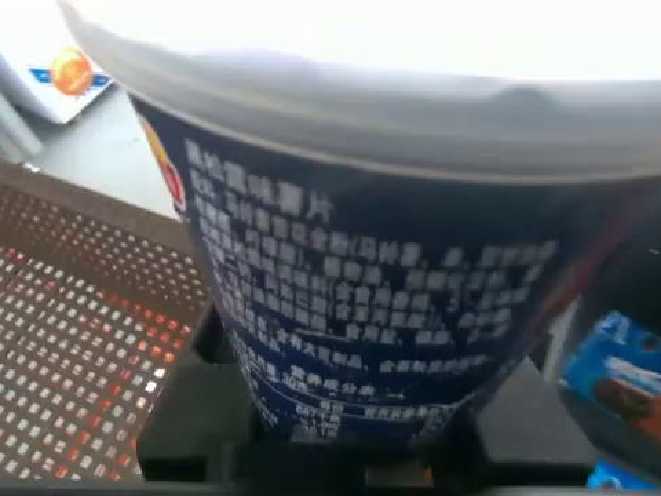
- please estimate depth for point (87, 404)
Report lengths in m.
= 0.291
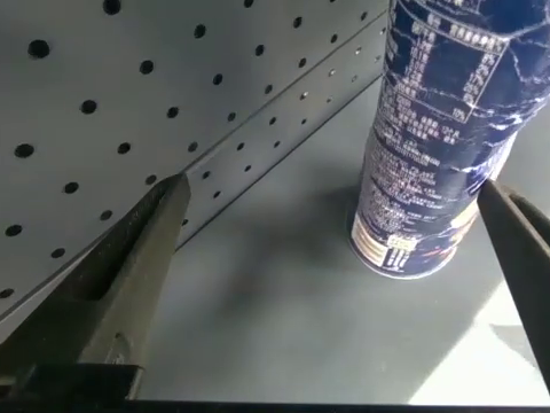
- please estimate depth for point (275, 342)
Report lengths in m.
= 0.219
